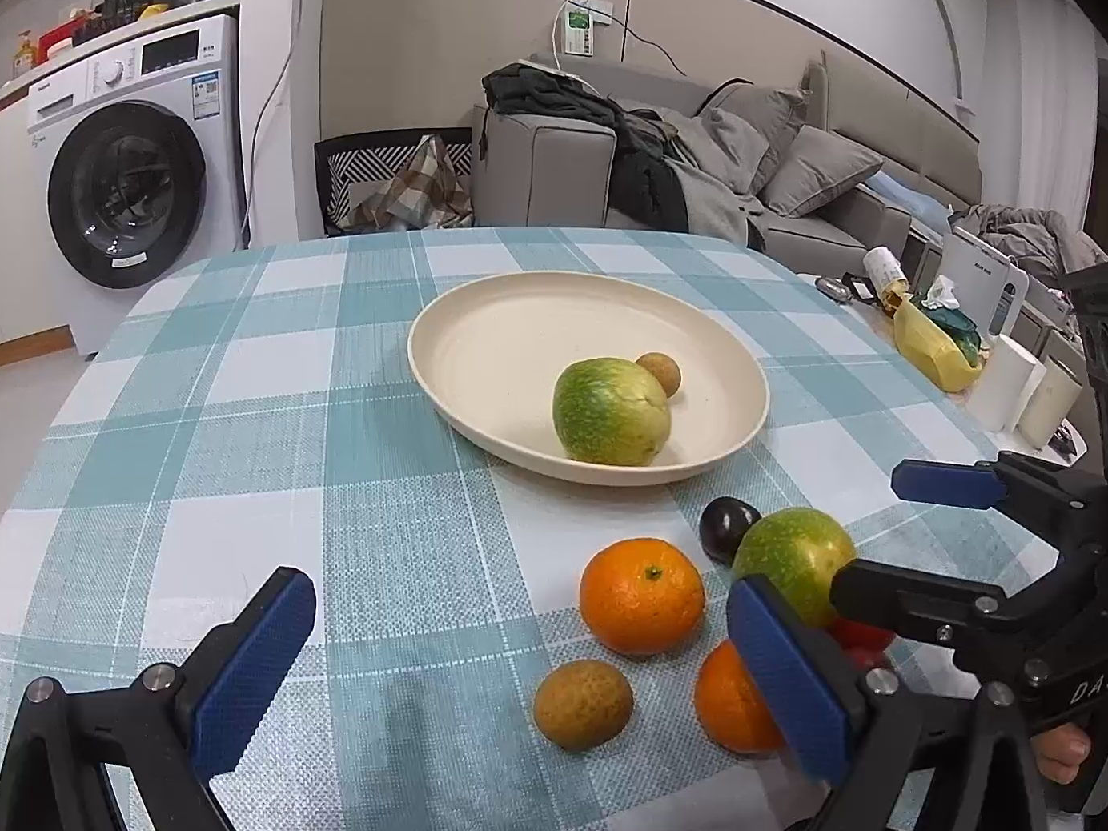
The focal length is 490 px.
1. If the yellow bag at pixel [933, 345] were shoved to the left across the picture, would it head toward the edge or the middle?
the middle
2. Assuming x increases rightward, does the yellow bag at pixel [933, 345] have a smaller x-coordinate than the image's centre pixel?
no
